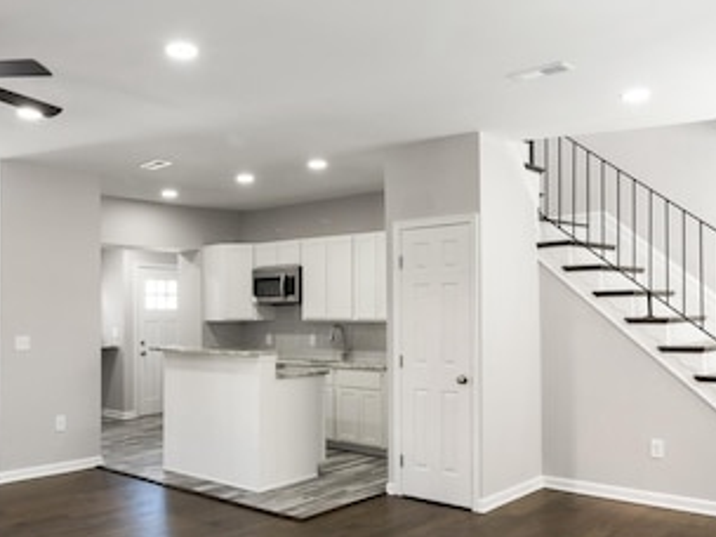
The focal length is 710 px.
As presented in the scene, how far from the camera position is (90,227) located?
22.2 feet

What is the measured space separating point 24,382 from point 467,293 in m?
3.94

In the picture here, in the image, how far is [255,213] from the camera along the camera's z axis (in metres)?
9.53

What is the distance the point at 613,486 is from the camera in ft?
17.6

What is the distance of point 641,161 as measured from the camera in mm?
6546

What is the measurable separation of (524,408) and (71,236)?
14.3 ft

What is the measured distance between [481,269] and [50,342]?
12.9 ft

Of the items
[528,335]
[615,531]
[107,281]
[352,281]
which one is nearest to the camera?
[615,531]

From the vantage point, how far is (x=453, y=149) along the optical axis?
5439 millimetres

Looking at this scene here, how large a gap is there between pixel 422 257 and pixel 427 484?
1.73 metres

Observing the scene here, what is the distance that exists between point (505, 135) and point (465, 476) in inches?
101

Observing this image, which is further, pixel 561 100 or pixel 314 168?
pixel 314 168

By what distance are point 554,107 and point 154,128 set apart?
9.08 ft

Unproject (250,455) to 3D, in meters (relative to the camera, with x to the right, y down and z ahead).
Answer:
(-0.87, 1.52, 5.57)

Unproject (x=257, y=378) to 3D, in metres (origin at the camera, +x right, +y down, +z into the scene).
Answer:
(-0.80, 0.88, 5.56)

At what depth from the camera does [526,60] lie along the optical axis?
3947mm

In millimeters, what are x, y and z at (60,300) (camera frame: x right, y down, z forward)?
(-2751, 308, 6442)

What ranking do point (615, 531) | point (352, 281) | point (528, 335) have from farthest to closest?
point (352, 281) > point (528, 335) > point (615, 531)

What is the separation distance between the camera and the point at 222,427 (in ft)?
19.1

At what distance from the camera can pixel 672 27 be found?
11.6 ft

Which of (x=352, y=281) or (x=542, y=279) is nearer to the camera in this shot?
(x=542, y=279)

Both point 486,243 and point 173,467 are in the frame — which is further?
point 173,467

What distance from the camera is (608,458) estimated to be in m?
5.42
